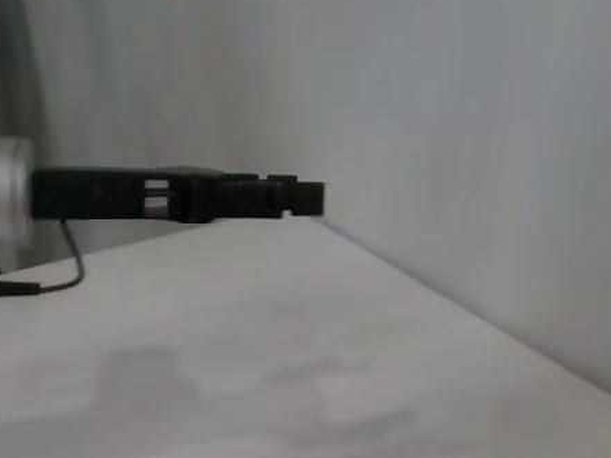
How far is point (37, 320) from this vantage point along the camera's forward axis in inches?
27.51

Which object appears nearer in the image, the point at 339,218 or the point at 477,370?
the point at 477,370

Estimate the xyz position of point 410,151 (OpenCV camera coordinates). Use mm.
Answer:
(91, -68, 716)

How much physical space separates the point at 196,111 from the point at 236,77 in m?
0.125

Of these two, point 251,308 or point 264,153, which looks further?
point 264,153

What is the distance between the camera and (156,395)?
59.4 cm

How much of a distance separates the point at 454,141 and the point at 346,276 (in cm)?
16.7

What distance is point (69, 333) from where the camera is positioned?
2.225 ft

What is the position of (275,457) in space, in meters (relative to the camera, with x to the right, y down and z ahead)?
(-0.018, 0.141, 0.527)

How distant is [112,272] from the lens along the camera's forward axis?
2.542ft

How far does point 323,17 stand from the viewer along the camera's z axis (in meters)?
0.782

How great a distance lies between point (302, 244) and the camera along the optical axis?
82.0 cm

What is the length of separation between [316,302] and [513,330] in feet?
0.545

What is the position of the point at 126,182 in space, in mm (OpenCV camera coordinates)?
(-80, -21, 381)

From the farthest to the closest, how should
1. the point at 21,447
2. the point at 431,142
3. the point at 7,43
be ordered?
the point at 7,43 > the point at 431,142 > the point at 21,447

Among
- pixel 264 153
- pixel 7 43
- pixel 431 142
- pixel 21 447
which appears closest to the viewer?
pixel 21 447

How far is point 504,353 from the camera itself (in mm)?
630

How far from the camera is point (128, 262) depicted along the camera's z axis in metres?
0.792

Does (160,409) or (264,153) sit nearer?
(160,409)

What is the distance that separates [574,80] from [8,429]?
0.437 meters

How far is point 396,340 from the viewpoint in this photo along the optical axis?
25.65 inches

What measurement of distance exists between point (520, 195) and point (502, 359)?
0.408 feet

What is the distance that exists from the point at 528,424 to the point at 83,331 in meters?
0.350
